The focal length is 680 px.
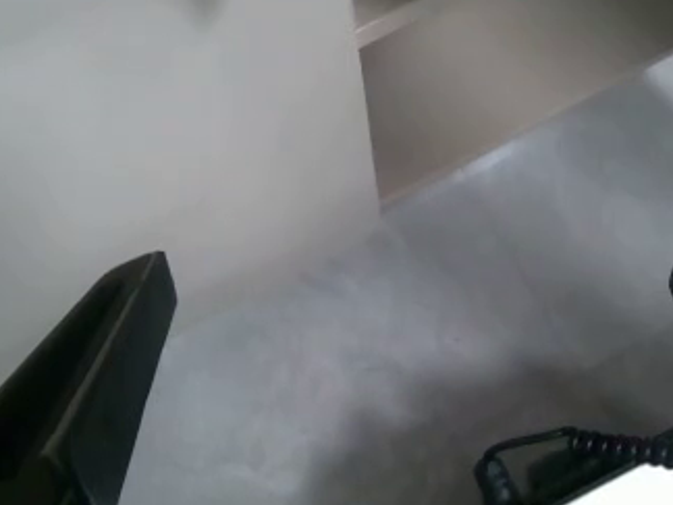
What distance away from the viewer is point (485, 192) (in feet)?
2.610

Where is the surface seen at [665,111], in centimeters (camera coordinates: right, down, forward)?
(39.8, -17.0, 80.2)

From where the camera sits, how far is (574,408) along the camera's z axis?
0.732 m

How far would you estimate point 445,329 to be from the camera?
0.760 meters

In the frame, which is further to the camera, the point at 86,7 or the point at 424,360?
the point at 424,360

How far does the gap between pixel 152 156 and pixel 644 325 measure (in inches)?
24.12

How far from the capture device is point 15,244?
0.367 m

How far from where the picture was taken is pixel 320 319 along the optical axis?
0.770 metres

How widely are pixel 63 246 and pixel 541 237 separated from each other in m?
0.552

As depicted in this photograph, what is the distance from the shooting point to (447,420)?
0.737m

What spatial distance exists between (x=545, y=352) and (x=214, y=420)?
1.242ft

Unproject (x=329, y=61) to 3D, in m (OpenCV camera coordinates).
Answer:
(-0.002, -0.093, 0.341)

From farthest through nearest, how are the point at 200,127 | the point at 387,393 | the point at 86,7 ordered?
1. the point at 387,393
2. the point at 200,127
3. the point at 86,7

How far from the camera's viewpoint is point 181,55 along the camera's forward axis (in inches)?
11.44

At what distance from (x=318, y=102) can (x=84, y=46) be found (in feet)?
0.451

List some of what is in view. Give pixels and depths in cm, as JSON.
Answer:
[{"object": "floor", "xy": [399, 377], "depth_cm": 75.1}]

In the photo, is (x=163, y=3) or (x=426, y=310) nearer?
(x=163, y=3)

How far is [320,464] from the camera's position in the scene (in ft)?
2.410
